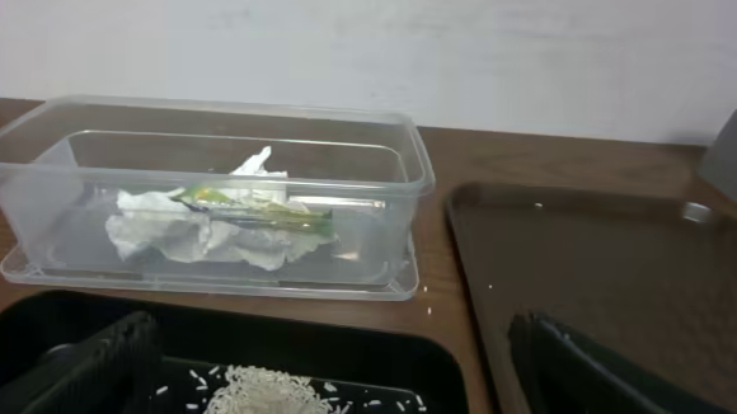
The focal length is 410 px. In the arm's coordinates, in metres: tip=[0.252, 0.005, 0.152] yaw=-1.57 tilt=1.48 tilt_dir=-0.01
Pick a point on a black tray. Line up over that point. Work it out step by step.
Black tray: at (385, 367)
Going straight down, the gripper lands: below the image
Error right in the image: about 0.043 m
Error up in the image: about 0.092 m
Image right, in the arm's axes = (cos(yaw), sin(yaw)) = (cos(-1.57), sin(-1.57)) = (0.001, -1.000)
Image up, in the arm's axes = (-sin(yaw), cos(yaw)) = (1.000, 0.001)
Move = error right * image right + error up * image up = 0.043 * (0.001, -1.000) + 0.092 * (1.000, 0.001) = (0.092, -0.043) m
New position = tip + move = (0.252, 0.005) + (0.092, -0.043) = (0.344, -0.038) m
Distance to move = sqrt(0.092^2 + (-0.043)^2) = 0.102 m
Lined up before moving (within 0.02 m)? 0.102 >= 0.02, so no
